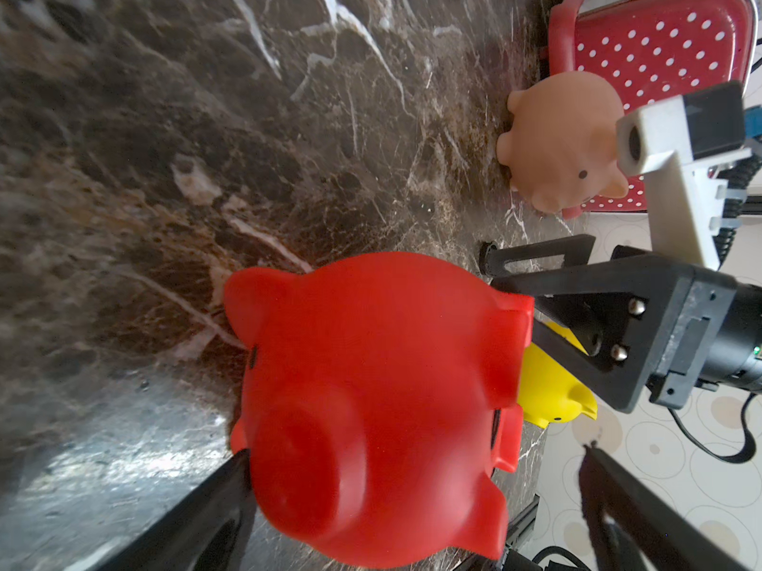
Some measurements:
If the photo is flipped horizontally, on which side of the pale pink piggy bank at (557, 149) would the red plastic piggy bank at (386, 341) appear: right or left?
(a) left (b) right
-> b
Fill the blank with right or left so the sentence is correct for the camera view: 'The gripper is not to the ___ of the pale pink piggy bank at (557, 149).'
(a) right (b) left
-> a
